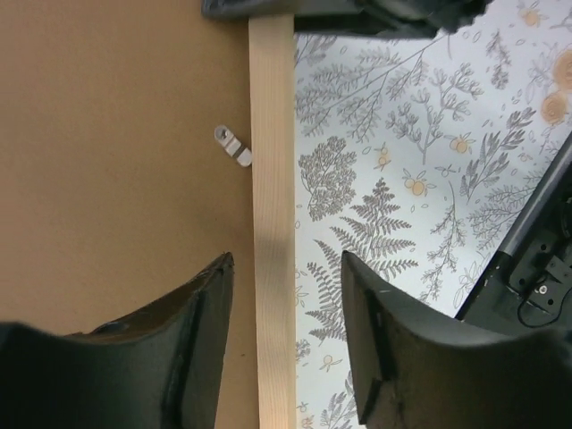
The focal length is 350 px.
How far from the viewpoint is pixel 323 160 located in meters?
0.309

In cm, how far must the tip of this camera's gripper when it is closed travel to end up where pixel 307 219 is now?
16.4

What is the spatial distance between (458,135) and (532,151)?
0.264ft

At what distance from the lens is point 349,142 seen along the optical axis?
1.021ft

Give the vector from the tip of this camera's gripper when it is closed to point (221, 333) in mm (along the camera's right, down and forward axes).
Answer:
(-23, 23, -23)

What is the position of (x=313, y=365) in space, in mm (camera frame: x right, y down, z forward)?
(20, 140, 324)

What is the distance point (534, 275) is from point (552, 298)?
30 millimetres

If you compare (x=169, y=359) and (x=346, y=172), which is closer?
(x=169, y=359)

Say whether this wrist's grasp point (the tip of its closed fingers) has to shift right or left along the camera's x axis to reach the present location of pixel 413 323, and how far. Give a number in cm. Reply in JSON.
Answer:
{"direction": "right", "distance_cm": 2.8}

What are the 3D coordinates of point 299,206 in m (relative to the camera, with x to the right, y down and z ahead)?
(0.007, -0.008, 0.309)

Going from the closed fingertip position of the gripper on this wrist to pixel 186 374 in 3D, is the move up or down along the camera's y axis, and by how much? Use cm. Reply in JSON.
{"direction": "down", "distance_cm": 1.9}

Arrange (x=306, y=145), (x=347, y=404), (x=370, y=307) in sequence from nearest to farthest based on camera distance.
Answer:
(x=370, y=307)
(x=306, y=145)
(x=347, y=404)

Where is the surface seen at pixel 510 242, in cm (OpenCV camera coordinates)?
(21.7, 2.7, 34.4)

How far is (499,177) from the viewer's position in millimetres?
336

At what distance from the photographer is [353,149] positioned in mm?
312

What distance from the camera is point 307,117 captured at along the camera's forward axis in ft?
0.994

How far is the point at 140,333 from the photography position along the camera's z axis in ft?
0.218

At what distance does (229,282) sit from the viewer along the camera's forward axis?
140mm

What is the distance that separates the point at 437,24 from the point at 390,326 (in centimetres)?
10.1

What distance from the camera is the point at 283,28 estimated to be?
0.482ft

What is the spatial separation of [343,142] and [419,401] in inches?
10.47

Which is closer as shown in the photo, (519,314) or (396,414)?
(396,414)

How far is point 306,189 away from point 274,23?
17.4cm

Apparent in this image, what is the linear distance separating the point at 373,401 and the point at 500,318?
0.314 m

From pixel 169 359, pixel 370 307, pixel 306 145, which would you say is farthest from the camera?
pixel 306 145

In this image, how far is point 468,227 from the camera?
13.22 inches

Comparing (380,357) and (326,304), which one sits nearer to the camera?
(380,357)
